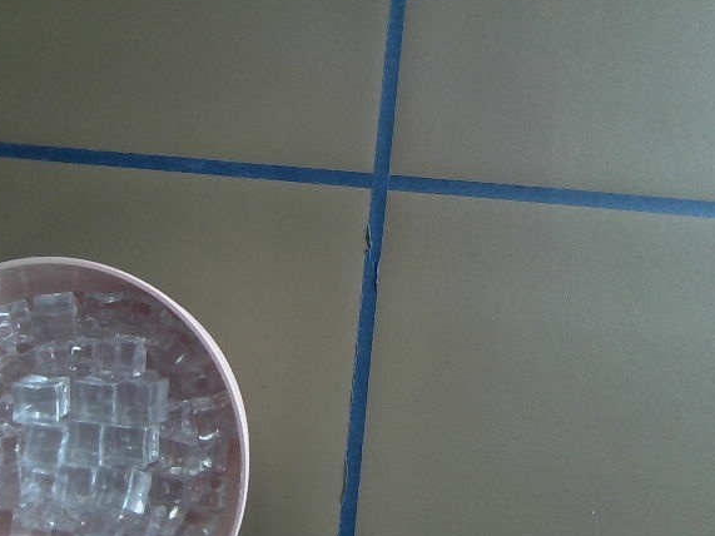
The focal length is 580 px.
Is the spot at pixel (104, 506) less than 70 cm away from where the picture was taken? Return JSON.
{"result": true}
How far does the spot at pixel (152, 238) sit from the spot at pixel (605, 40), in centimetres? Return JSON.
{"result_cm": 32.5}
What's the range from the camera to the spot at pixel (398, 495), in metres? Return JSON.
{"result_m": 0.373}
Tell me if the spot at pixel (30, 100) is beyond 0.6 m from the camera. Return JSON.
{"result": false}
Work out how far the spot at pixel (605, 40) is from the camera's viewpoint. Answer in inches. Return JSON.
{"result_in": 14.9}
